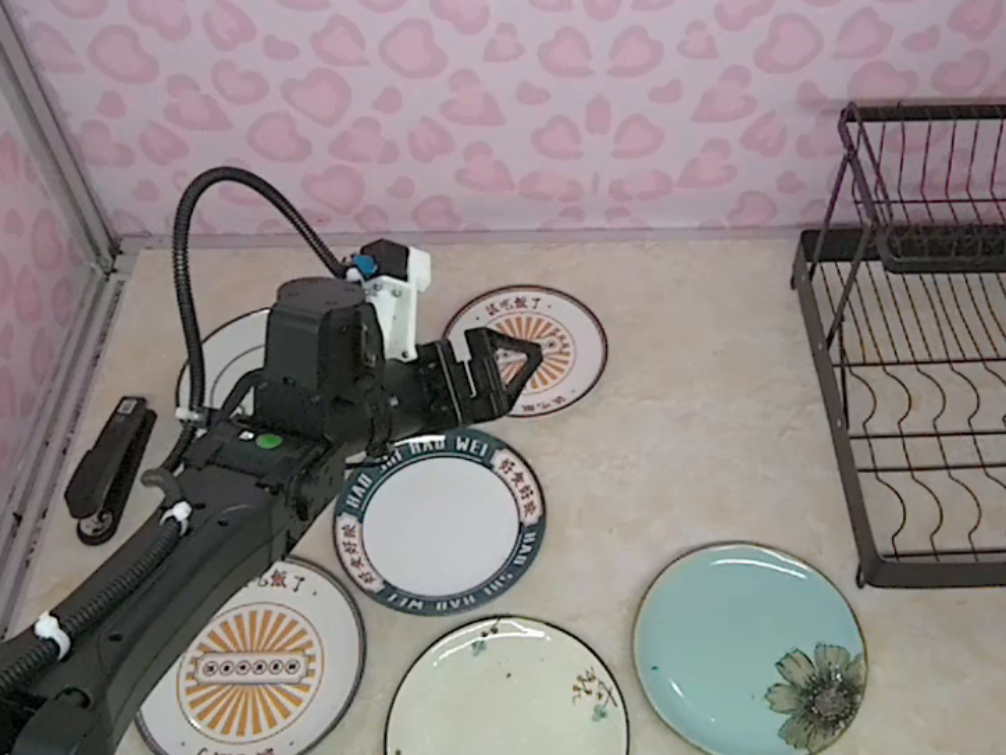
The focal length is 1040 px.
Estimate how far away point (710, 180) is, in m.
1.201
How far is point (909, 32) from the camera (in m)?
1.061
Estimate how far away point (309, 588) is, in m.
0.937
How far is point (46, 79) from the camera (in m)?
1.092
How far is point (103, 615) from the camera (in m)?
0.492
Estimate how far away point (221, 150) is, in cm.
117.6
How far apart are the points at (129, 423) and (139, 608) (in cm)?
58.5
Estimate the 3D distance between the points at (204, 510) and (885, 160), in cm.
90.2
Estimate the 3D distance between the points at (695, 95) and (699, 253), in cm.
19.3
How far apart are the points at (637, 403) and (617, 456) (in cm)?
6.9
